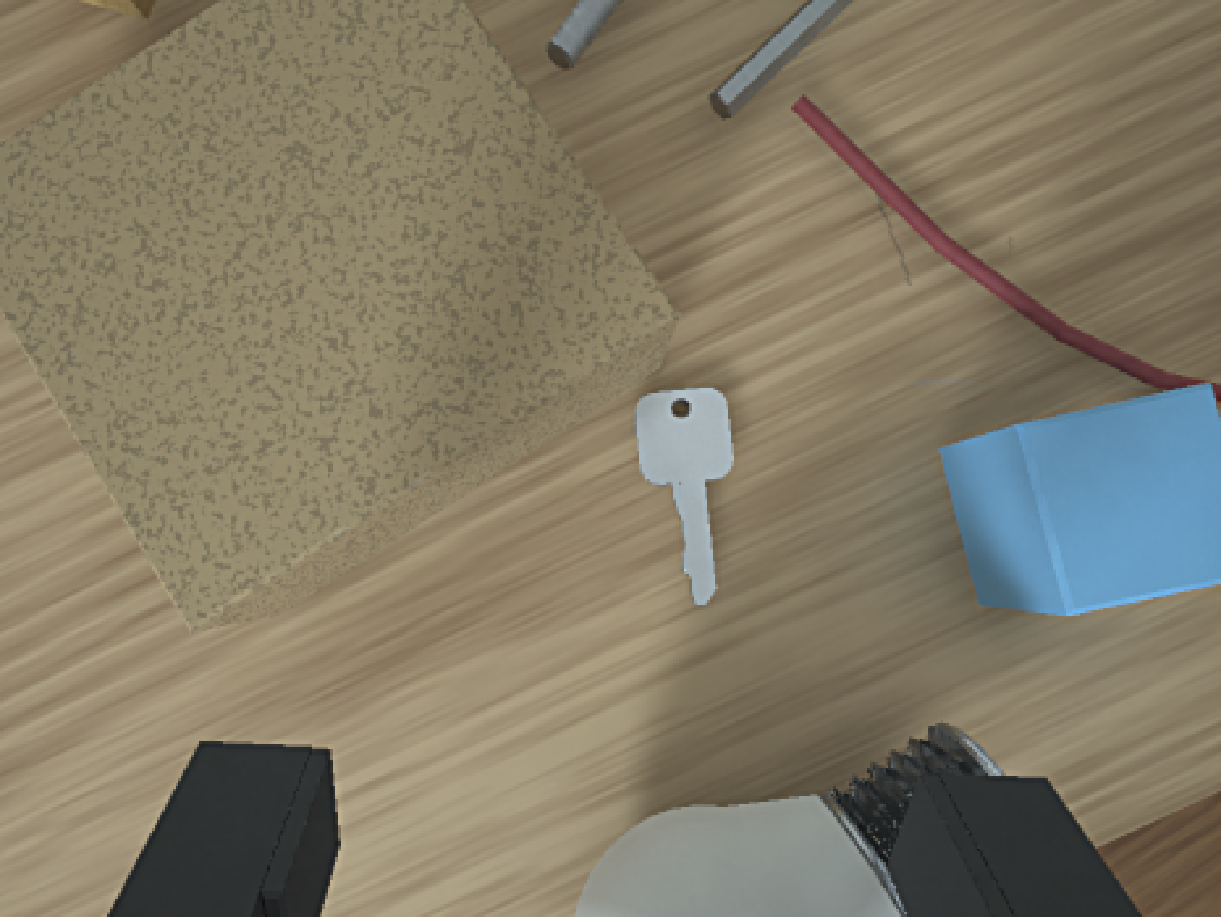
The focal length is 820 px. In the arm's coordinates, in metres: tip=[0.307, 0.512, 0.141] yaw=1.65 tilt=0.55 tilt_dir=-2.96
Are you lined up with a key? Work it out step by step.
Key: at (687, 467)
Where the gripper would land: (608, 713)
Gap right in the image ≈ 0.014 m
Gap up in the image ≈ 0.051 m
Image right, in the arm's axes = (cos(yaw), sin(yaw)) = (cos(1.65), sin(1.65)) = (-0.079, 0.997)
Image up, in the arm's axes = (-sin(yaw), cos(yaw)) = (-0.997, -0.079)
Move = gap right × image right + gap up × image up = 0.014 × (-0.079, 0.997) + 0.051 × (-0.997, -0.079) = (-0.052, 0.010) m
Target = tip + move = (0.307, 0.512) + (-0.052, 0.010) = (0.255, 0.522) m
Distance to move = √((-0.052)² + 0.010²) = 0.053 m
Lined up (within 0.02 m)? 0.053 ≥ 0.02, so no
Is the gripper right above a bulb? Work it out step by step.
Bulb: at (761, 894)
Where the gripper would land: (608, 713)
Gap right in the image ≈ 0.023 m
Gap up in the image ≈ -0.018 m
Image right, in the arm's axes = (cos(yaw), sin(yaw)) = (cos(1.65), sin(1.65)) = (-0.079, 0.997)
Image up, in the arm's axes = (-sin(yaw), cos(yaw)) = (-0.997, -0.079)
Move = gap right × image right + gap up × image up = 0.023 × (-0.079, 0.997) + (-0.018) × (-0.997, -0.079) = (0.016, 0.024) m
Target = tip + move = (0.307, 0.512) + (0.016, 0.024) = (0.323, 0.536) m
Distance to move = √(0.016² + 0.024²) = 0.029 m
Lined up (within 0.02 m)? 0.029 ≥ 0.02, so no
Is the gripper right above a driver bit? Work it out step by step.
Driver bit: at (776, 53)
Where the gripper would land: (608, 713)
Gap right in the image ≈ 0.030 m
Gap up in the image ≈ 0.137 m
Image right, in the arm's axes = (cos(yaw), sin(yaw)) = (cos(1.65), sin(1.65)) = (-0.079, 0.997)
Image up, in the arm's axes = (-sin(yaw), cos(yaw)) = (-0.997, -0.079)
Move = gap right × image right + gap up × image up = 0.030 × (-0.079, 0.997) + 0.137 × (-0.997, -0.079) = (-0.139, 0.019) m
Target = tip + move = (0.307, 0.512) + (-0.139, 0.019) = (0.168, 0.531) m
Distance to move = √((-0.139)² + 0.019²) = 0.140 m
Lined up (within 0.02 m)? 0.140 ≥ 0.02, so no
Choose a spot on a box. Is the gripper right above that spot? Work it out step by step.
Box: at (305, 284)
Where the gripper would land: (608, 713)
Gap right in the image ≈ -0.053 m
Gap up in the image ≈ 0.075 m
Image right, in the arm's axes = (cos(yaw), sin(yaw)) = (cos(1.65), sin(1.65)) = (-0.079, 0.997)
Image up, in the arm's axes = (-sin(yaw), cos(yaw)) = (-0.997, -0.079)
Move = gap right × image right + gap up × image up = -0.053 × (-0.079, 0.997) + 0.075 × (-0.997, -0.079) = (-0.071, -0.059) m
Target = tip + move = (0.307, 0.512) + (-0.071, -0.059) = (0.236, 0.453) m
Distance to move = √((-0.071)² + (-0.059)²) = 0.092 m
Lined up (within 0.02 m)? 0.092 ≥ 0.02, so no
